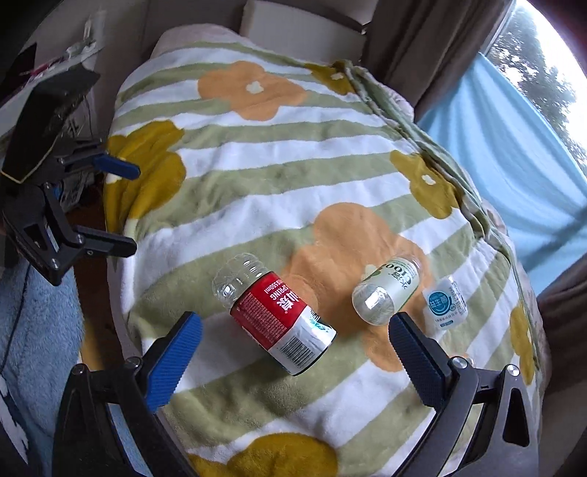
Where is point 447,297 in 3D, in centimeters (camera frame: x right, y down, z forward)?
(22.8, 7.0, 27.4)

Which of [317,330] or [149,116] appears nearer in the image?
[317,330]

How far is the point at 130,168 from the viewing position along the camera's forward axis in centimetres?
18.0

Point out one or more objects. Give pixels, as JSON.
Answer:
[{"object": "light blue rug", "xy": [33, 330]}]

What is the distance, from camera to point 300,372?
0.185 m

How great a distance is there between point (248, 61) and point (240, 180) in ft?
1.582

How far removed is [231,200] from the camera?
312 mm

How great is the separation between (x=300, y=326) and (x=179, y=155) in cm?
32.3

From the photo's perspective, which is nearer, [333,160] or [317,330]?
[317,330]

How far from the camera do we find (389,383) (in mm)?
228

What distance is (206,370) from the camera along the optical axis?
0.203 m

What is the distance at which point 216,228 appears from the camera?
28.4cm

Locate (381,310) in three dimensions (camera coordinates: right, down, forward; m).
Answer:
(0.101, 0.069, 0.240)

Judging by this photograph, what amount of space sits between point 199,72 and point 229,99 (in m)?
0.132

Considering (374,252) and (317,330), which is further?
(374,252)

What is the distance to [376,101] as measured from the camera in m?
0.691

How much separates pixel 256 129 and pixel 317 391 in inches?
18.86

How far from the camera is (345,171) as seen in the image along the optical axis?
44.5cm
